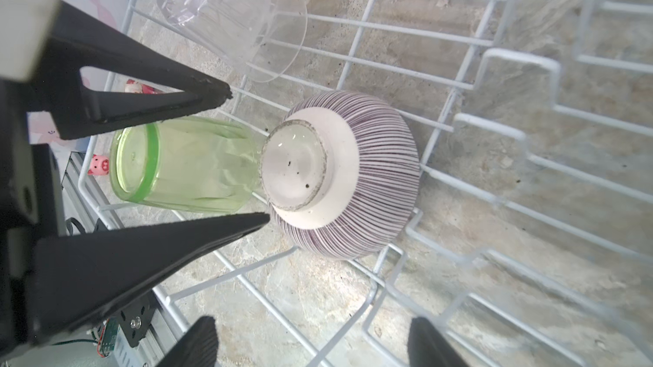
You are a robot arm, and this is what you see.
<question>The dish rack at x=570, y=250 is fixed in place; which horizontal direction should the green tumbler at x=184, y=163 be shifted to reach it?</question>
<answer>right</answer>
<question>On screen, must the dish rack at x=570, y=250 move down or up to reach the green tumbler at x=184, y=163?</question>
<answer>up</answer>
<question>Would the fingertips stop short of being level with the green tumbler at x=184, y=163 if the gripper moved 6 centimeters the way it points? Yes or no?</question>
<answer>yes</answer>
